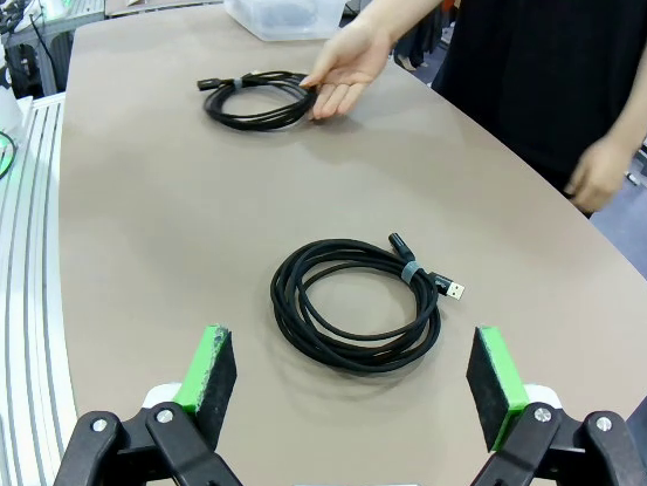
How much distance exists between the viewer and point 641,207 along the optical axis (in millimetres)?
2251

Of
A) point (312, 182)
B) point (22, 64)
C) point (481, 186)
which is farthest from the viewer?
point (22, 64)

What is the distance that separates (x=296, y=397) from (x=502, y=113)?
0.585m

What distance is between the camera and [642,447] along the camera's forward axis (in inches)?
28.06

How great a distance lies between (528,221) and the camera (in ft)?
1.507

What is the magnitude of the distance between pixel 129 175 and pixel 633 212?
281.7cm

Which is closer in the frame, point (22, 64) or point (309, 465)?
point (309, 465)

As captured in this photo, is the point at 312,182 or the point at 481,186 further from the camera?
the point at 481,186

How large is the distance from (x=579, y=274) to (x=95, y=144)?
60.1cm

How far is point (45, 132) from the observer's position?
0.742 meters

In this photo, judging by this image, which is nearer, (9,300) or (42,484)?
(42,484)

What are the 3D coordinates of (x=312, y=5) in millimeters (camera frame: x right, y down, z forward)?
(-22, -462, 729)

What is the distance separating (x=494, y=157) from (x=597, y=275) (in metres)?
0.225

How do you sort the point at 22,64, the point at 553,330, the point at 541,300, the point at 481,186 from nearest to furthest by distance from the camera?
the point at 553,330 < the point at 541,300 < the point at 481,186 < the point at 22,64

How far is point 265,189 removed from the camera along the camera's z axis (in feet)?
1.450

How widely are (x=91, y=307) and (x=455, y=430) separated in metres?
0.304

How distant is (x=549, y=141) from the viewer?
1.973 ft

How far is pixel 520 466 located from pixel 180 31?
957 millimetres

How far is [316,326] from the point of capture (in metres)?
0.325

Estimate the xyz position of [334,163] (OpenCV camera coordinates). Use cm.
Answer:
(1.2, -9.4, 48.9)

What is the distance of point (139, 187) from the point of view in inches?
16.62

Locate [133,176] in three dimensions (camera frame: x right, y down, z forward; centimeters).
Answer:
(-21.2, -7.6, 43.6)

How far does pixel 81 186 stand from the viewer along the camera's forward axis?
41.6 cm
